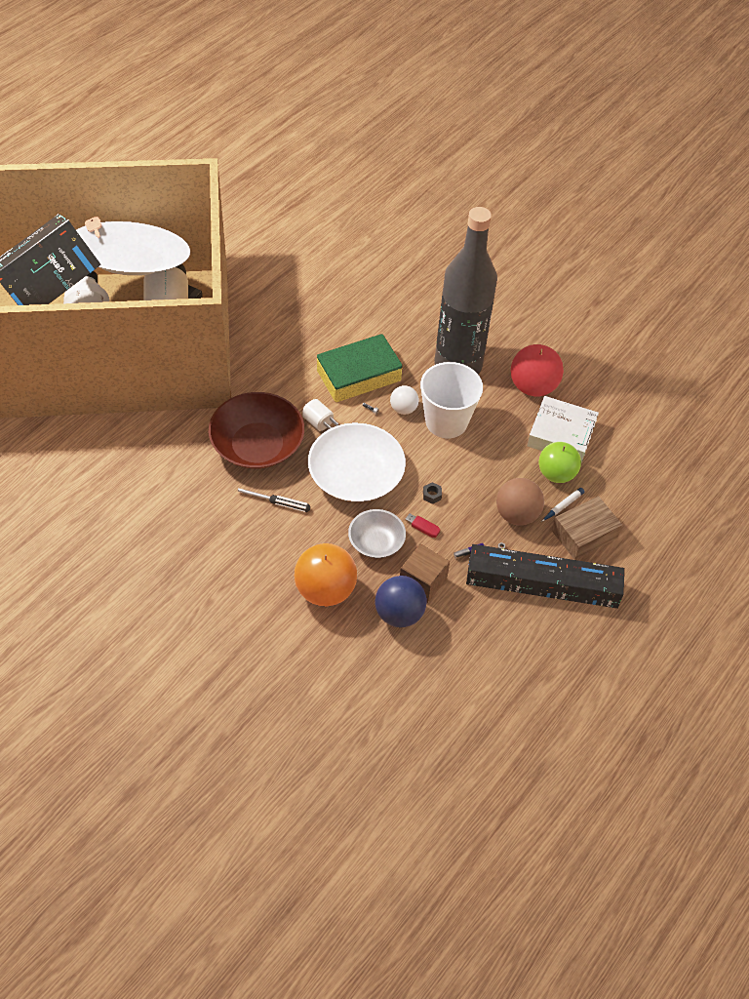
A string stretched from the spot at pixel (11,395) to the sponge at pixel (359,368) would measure 0.51 m.
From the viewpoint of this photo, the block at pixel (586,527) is 1.64 m away.
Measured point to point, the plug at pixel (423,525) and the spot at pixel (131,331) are 0.49 m apart.
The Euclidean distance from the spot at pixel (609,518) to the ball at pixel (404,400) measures 0.35 m.
